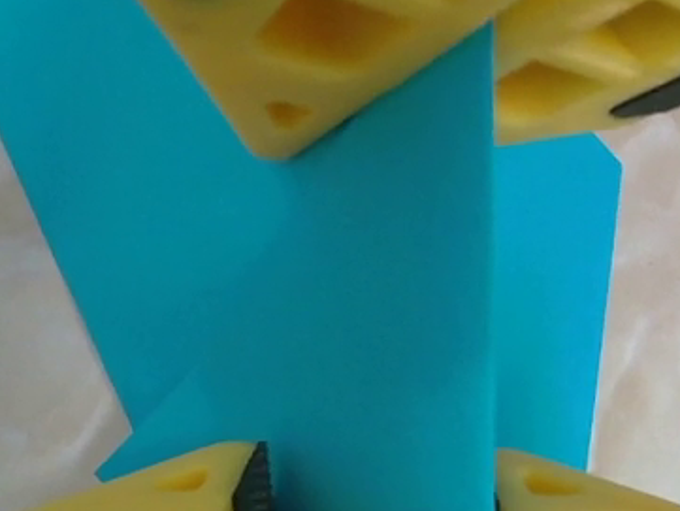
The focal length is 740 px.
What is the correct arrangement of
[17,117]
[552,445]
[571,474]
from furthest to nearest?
[17,117], [552,445], [571,474]

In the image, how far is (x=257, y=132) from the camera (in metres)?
0.07

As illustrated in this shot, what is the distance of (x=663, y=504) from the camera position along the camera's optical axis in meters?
0.07

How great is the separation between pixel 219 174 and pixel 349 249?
0.03m

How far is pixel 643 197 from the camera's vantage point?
134mm

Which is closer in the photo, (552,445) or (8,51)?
(552,445)

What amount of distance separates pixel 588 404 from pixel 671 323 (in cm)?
2.1

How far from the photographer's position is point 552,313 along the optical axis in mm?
126

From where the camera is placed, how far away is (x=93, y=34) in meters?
0.12

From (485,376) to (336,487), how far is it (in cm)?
2.8

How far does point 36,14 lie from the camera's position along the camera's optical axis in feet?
0.44

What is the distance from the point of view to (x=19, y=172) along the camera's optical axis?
0.14m

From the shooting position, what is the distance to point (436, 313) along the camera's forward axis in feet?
0.23

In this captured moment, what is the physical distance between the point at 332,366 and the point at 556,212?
65mm

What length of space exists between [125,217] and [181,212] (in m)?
0.02

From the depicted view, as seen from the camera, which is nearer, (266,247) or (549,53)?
(549,53)

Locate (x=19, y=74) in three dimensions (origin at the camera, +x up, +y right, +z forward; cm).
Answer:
(3.5, -6.1, 14.1)

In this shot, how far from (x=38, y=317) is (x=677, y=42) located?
0.372ft

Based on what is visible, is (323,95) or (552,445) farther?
(552,445)

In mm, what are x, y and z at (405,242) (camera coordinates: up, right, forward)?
(1, 6, 72)

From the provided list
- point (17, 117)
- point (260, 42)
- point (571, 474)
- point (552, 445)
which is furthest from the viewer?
point (17, 117)

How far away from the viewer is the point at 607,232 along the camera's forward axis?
132 millimetres

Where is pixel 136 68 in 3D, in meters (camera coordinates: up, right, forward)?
(0.030, -0.032, 0.117)
